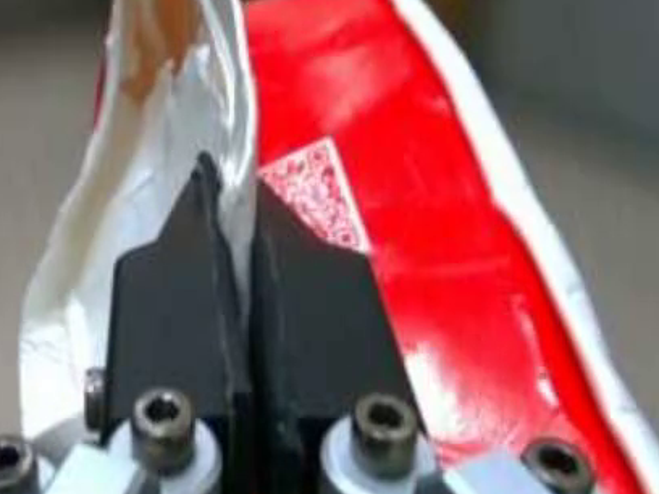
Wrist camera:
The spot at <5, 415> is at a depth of 18.1in.
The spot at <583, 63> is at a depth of 51.4in.
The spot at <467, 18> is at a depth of 54.2in.
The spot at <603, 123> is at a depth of 50.9in.
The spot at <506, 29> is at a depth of 53.3in.
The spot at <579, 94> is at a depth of 51.9in.
